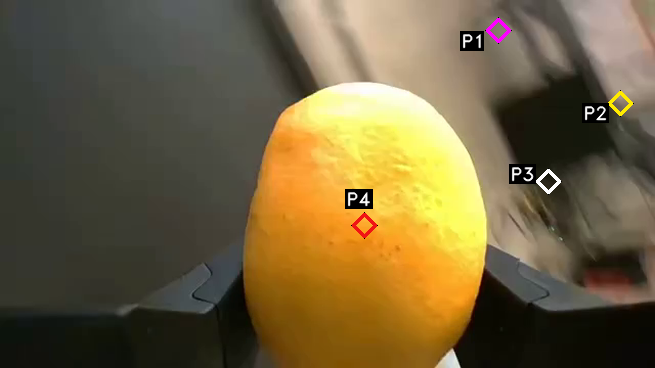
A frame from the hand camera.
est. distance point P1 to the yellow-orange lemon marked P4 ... 3.38 m
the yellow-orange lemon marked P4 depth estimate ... 0.06 m
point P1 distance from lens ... 2.80 m
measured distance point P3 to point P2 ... 0.70 m
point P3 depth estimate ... 2.55 m
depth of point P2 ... 2.33 m
